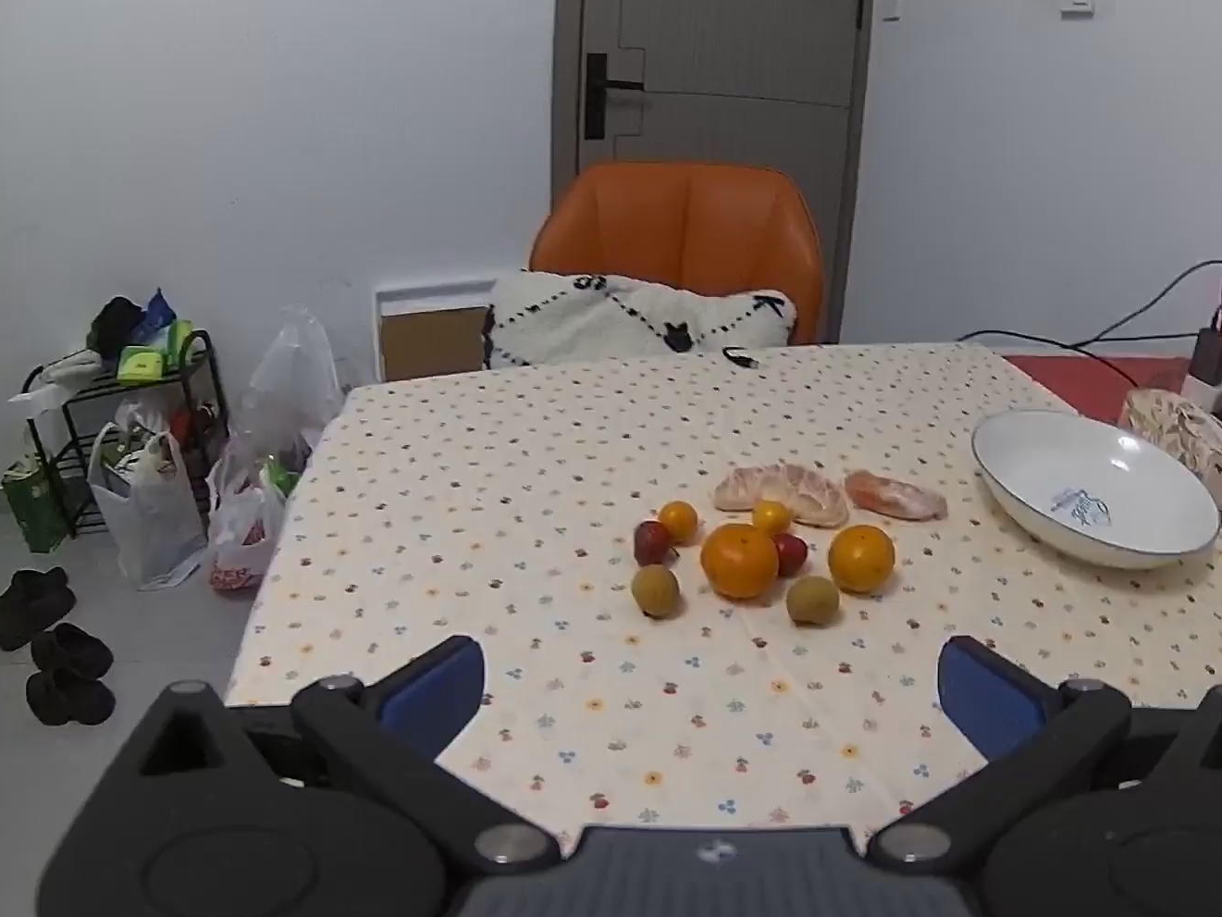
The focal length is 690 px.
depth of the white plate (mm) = 491
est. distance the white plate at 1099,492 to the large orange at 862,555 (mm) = 254
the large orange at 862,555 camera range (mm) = 377
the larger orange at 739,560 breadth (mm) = 41
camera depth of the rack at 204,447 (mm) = 1462
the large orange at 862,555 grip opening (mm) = 38
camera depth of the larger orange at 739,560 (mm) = 365
